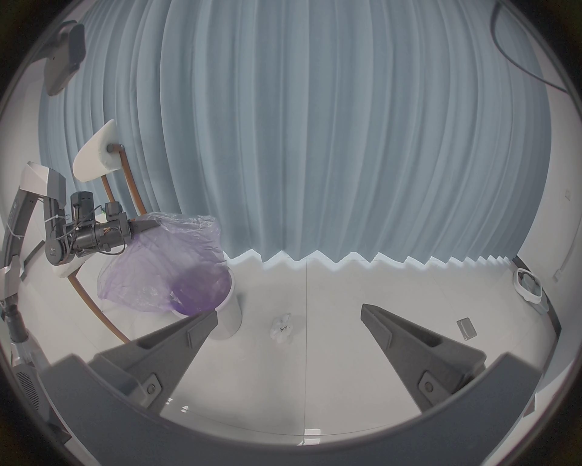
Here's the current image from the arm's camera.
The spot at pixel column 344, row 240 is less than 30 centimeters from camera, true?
no
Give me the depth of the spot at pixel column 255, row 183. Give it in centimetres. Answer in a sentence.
Along the camera's viewing axis, the spot at pixel column 255, row 183 is 58.9 centimeters out.
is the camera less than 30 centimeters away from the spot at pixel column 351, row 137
no
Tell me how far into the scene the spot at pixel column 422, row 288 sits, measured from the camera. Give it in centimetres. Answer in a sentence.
The depth of the spot at pixel column 422, row 288 is 62.2 centimeters.
